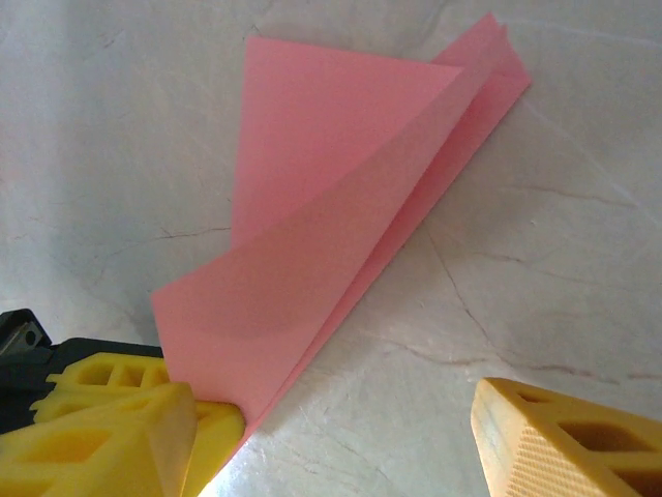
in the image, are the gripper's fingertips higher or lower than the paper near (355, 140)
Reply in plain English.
In the image, the gripper's fingertips appear lower than the paper near (355, 140).
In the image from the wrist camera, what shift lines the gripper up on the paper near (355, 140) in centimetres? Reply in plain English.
Approximately 0.6 centimeters to the right and 5.1 centimeters up.
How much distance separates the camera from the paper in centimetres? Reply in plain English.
It's about 10.9 centimeters away.
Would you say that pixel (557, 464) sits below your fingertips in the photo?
Yes.
